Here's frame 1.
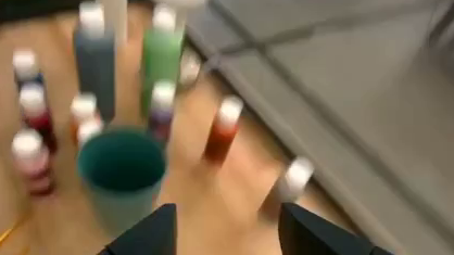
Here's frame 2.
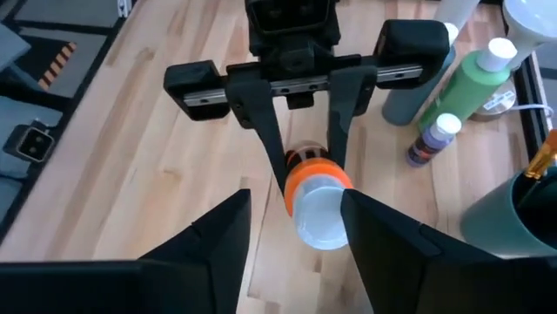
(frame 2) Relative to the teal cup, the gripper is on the left.
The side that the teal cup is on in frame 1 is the left.
